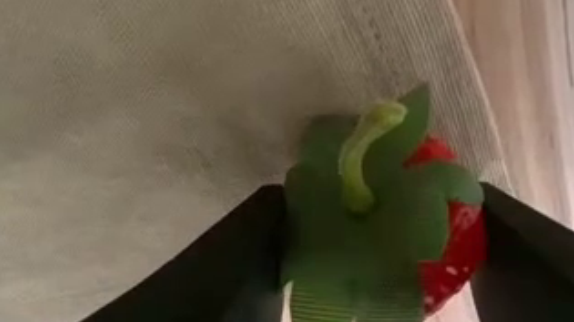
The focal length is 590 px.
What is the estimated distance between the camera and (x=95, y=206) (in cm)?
12.8

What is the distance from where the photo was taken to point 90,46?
4.03 inches

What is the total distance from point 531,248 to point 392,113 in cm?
3.0

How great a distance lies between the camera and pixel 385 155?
0.304 ft

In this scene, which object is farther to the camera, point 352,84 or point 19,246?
point 19,246

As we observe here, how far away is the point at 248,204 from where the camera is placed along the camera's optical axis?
98 millimetres

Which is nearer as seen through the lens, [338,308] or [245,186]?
[338,308]

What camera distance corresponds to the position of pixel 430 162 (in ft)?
0.30

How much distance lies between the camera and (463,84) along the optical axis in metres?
0.10

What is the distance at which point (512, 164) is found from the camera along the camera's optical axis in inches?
4.36

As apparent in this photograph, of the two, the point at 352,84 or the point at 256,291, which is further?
the point at 352,84

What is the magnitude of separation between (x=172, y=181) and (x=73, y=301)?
5.0 centimetres

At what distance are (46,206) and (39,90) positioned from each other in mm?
30

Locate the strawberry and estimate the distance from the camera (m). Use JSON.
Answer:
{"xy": [381, 241], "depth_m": 0.090}

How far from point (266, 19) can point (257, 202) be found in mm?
30

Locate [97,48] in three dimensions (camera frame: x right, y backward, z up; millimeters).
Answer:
(-32, -103, 20)

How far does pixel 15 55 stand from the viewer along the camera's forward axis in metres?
0.10

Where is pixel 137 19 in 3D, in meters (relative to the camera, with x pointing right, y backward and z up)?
(-0.025, -0.098, 0.024)
